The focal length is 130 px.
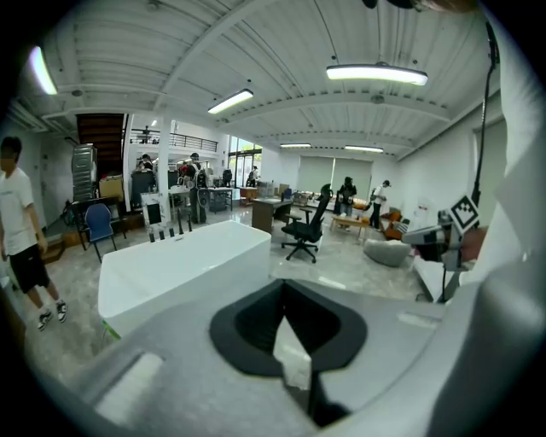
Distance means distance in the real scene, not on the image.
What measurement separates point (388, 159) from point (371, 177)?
3.584ft

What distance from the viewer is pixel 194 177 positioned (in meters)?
2.654

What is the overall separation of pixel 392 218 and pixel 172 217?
674.5cm

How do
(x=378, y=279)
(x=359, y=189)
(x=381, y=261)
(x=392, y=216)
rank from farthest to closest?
1. (x=359, y=189)
2. (x=392, y=216)
3. (x=381, y=261)
4. (x=378, y=279)

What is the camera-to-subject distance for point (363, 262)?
1999 millimetres

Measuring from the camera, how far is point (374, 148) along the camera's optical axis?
3213 mm

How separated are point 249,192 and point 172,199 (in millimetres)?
2909

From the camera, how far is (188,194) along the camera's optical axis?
3.057 m

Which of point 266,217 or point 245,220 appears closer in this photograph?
point 266,217

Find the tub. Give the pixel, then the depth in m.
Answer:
(182, 265), 0.745 m

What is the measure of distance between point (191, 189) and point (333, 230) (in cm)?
390.0

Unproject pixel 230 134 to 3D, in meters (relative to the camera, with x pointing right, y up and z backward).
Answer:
(-1.788, 3.002, -4.105)

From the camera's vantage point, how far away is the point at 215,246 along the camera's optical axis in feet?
3.509

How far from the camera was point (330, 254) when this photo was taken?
7.261ft

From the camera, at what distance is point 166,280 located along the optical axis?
0.584 m

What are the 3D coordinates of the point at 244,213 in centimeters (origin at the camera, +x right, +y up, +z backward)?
(-121.0, 8.0, -435.5)

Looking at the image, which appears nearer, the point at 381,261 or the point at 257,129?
the point at 381,261

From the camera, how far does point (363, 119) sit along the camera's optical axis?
2342mm
